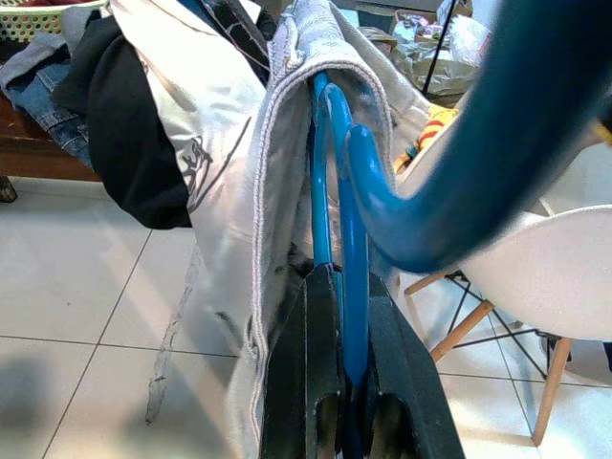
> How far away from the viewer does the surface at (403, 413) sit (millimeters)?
61 mm
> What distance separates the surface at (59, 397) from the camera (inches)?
33.4 in
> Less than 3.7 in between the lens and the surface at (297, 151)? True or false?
false
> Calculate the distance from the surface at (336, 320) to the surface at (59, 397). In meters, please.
1.023 m
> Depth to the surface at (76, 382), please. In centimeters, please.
87.0 cm
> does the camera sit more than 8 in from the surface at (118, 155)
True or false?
true
